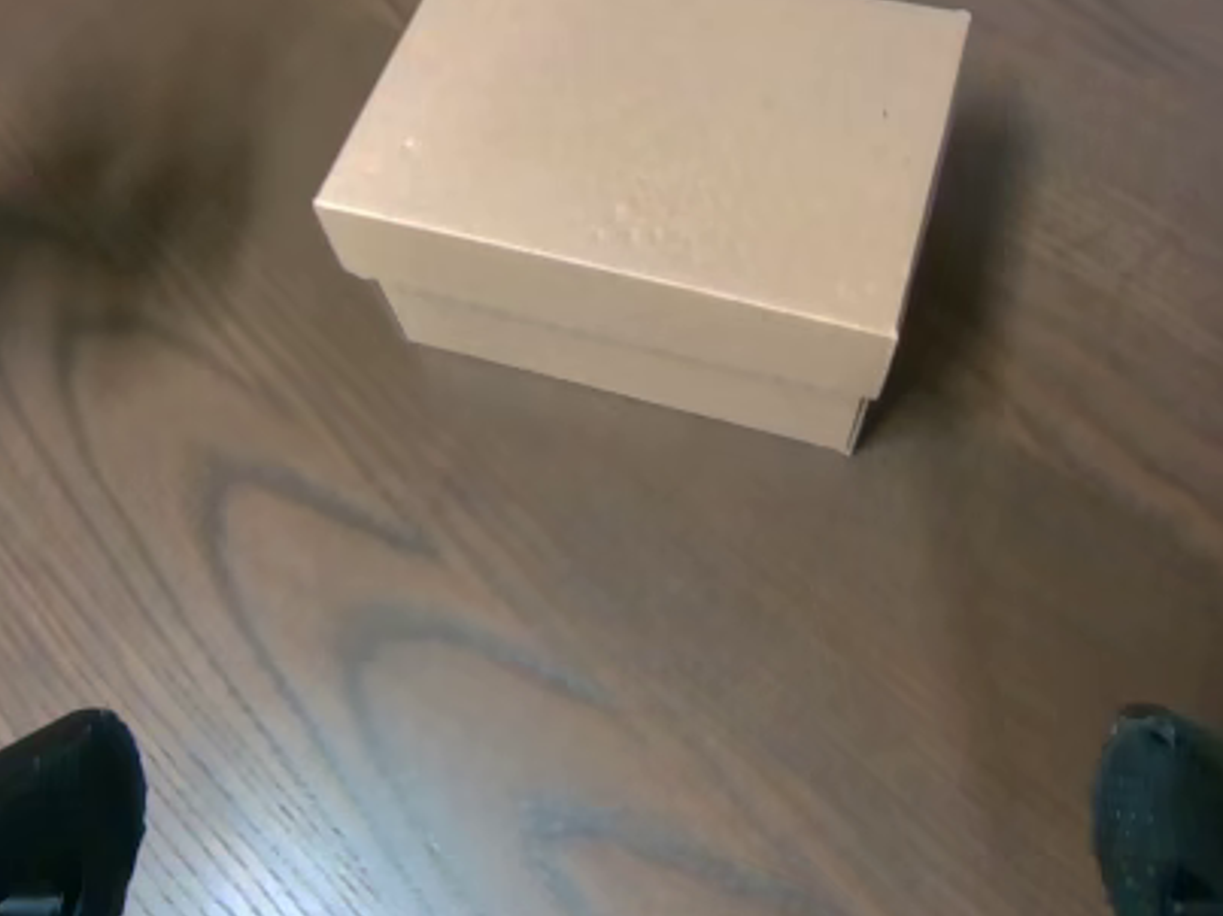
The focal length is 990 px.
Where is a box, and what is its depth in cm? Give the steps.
Position in the image: (626, 198)
Endpoints: (368, 102), (920, 235)
Size in pixels = sqrt((920 - 368)^2 + (235 - 102)^2) = 568 px
Real size ≈ 19.0 cm
Depth = focal length * real size / size in pixels = 990 * 19.0 / 568 = 33.1 cm
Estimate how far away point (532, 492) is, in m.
0.392
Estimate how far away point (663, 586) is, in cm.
37.2
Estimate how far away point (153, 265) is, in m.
0.454
